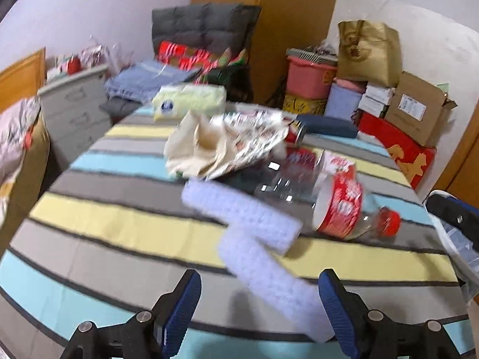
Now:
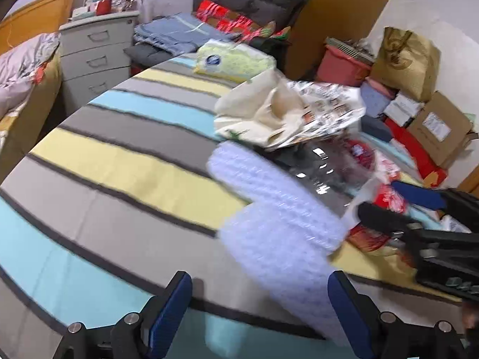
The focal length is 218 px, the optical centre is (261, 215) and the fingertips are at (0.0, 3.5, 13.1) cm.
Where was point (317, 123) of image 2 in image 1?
[248, 149]
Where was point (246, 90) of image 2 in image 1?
[180, 133]
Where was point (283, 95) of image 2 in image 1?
[207, 131]
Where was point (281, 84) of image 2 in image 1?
[201, 123]
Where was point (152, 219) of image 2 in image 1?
[119, 255]
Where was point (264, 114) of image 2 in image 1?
[198, 150]
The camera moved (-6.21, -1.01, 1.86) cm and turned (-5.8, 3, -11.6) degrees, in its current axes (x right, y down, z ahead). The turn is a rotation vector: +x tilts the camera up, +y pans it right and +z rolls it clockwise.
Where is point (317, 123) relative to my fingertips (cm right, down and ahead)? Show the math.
Match in image 1: (248, 149)
Lens distortion: too large to triangulate
Estimated depth ≈ 17.1 cm
Right of the camera ≈ 4.8 cm
Down from the camera ≈ -7.9 cm
Offset = (right, down, depth) − fingertips = (4.8, -7.9, 17.1) − (0.0, 3.5, 13.1) = (4.8, -11.4, 4.0) cm
Between the fingers? no
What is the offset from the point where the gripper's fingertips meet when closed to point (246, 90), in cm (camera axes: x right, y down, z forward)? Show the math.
Match in image 1: (180, 133)
Lens distortion: too large to triangulate
Estimated depth ≈ 17.1 cm
Right of the camera ≈ -1.4 cm
Down from the camera ≈ -11.2 cm
Offset = (right, down, depth) − fingertips = (-1.4, -11.2, 17.1) − (0.0, 3.5, 13.1) = (-1.4, -14.7, 4.0) cm
Between the fingers? no
